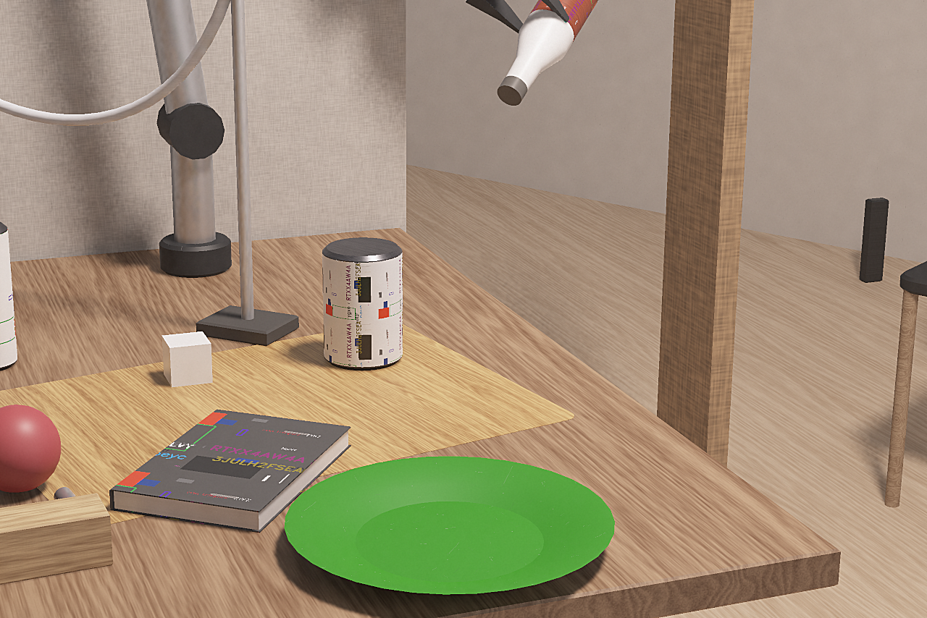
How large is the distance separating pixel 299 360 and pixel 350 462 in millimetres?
257

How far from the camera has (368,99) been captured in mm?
2013

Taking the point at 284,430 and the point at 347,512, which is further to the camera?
the point at 284,430

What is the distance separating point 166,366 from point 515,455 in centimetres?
35.8

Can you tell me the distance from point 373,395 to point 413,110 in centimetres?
461.4

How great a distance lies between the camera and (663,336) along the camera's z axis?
2.977 meters

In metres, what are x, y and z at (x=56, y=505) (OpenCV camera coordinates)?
(-0.283, 0.136, 1.171)

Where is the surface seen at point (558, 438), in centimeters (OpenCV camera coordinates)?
(7.9, 10.8, 140.4)

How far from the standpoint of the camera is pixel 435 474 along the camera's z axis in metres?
1.293

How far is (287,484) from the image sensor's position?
1.263 metres

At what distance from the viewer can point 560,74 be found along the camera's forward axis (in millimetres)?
5590

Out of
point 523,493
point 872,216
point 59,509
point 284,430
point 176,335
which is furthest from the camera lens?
point 872,216

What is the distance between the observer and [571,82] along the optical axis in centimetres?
557.1

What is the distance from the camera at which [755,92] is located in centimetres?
513.7

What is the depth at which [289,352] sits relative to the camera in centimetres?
160.8

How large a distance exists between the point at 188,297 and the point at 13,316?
10.11 inches

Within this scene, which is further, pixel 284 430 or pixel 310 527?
pixel 284 430
